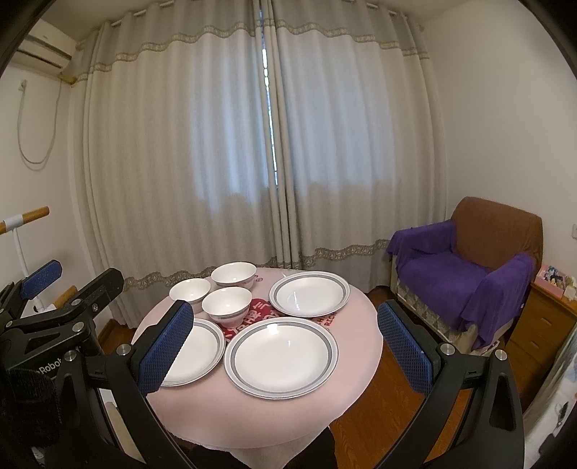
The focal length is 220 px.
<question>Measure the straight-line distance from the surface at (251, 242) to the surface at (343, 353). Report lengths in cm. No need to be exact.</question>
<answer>91</answer>
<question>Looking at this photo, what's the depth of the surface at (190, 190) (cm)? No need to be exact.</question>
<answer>104</answer>
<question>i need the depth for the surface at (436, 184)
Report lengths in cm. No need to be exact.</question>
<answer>120</answer>
